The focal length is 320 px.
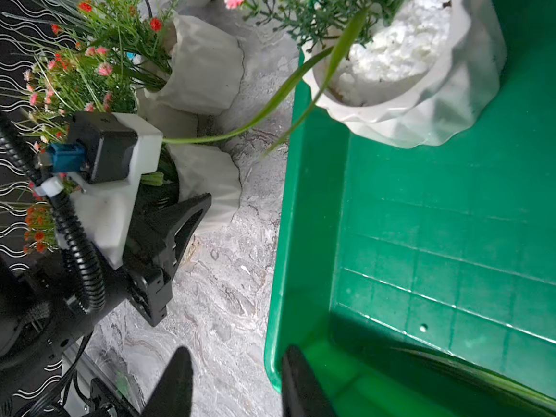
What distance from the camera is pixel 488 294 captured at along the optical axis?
0.684 feet

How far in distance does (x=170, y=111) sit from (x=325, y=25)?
0.835 ft

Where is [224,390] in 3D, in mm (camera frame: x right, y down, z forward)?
(-60, 183, 359)

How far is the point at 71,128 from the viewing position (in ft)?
0.61

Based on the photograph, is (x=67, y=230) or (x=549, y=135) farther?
(x=549, y=135)

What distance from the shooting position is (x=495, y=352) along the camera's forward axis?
20.8 centimetres

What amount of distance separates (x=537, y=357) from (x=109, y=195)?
0.26 m

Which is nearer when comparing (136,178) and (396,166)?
(136,178)

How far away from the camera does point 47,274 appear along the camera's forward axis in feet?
0.67

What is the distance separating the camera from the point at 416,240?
233 mm

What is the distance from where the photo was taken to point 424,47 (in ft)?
0.56

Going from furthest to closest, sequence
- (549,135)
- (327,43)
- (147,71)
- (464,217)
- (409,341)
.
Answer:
1. (147,71)
2. (409,341)
3. (464,217)
4. (549,135)
5. (327,43)

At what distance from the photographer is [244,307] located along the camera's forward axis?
33.9 cm

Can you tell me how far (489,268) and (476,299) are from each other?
0.02 m

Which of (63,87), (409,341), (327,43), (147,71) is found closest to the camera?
(327,43)

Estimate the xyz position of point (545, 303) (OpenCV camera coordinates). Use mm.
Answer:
(139, 46, 193)

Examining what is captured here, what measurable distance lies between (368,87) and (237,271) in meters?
0.23

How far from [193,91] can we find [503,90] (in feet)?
0.80

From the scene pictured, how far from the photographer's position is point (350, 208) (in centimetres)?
26.3

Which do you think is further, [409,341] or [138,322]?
[138,322]

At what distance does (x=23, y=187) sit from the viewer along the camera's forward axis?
630mm

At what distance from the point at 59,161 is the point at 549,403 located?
29.0 cm

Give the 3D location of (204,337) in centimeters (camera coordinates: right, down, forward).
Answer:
(-8.8, 13.9, 38.0)
